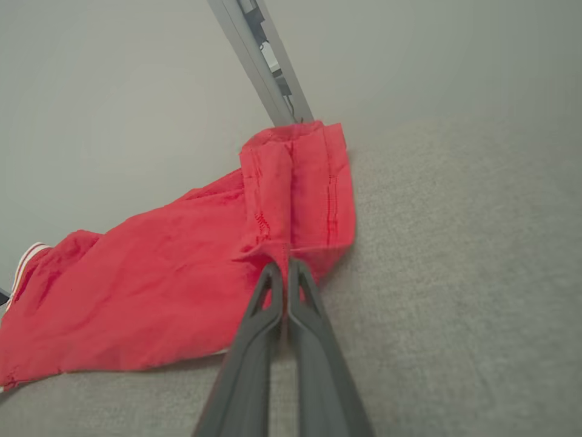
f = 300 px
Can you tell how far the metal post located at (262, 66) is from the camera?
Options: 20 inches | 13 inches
20 inches

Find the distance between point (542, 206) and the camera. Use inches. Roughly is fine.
6 inches

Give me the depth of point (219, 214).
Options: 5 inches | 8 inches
8 inches

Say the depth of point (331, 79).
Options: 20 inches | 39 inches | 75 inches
20 inches

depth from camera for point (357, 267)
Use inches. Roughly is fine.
6 inches

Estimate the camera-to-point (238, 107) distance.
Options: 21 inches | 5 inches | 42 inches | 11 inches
21 inches

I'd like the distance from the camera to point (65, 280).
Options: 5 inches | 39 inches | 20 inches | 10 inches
10 inches

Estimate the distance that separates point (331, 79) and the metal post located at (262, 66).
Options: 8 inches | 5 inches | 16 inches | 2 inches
5 inches

